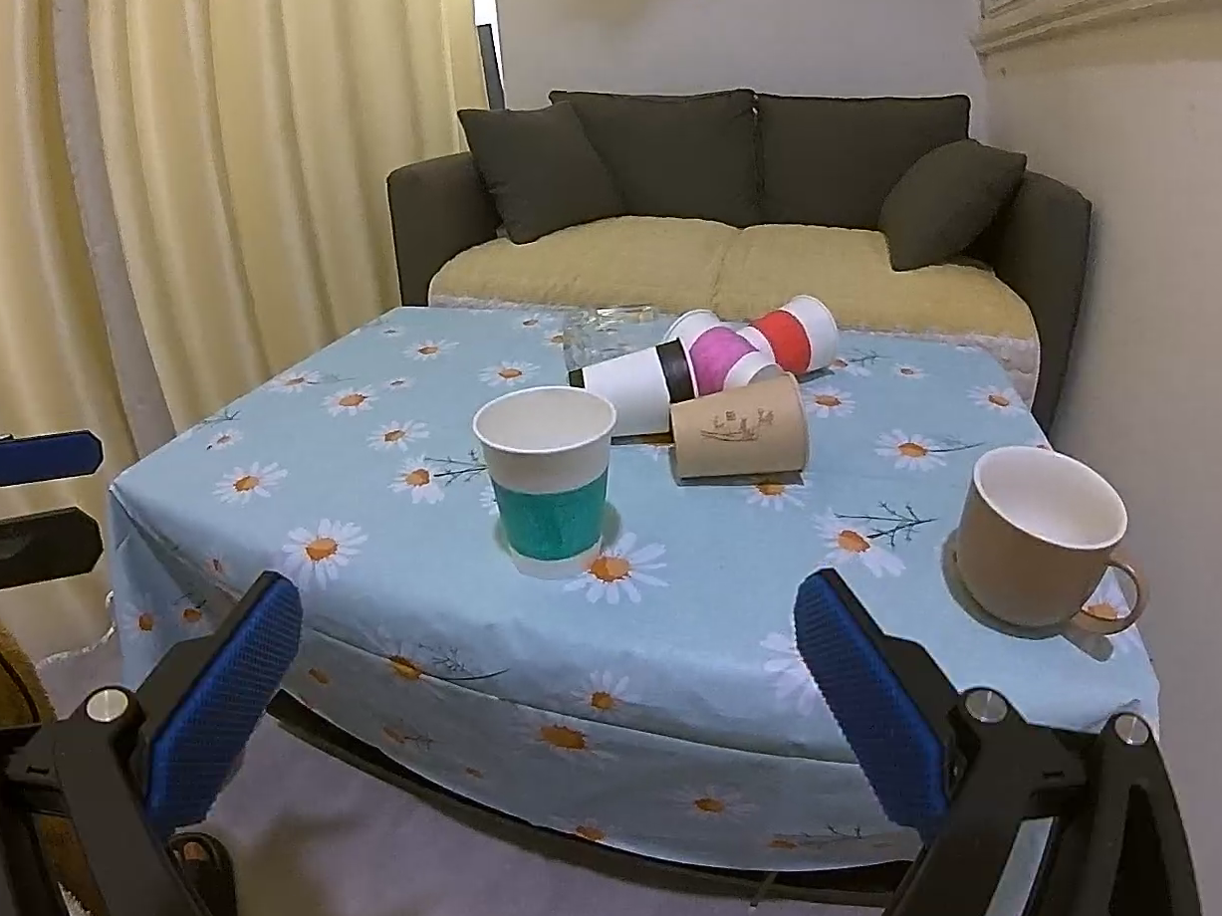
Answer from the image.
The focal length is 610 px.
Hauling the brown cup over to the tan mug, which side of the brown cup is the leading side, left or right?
right
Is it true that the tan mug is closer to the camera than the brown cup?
yes
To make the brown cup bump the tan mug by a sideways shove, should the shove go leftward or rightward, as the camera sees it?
rightward
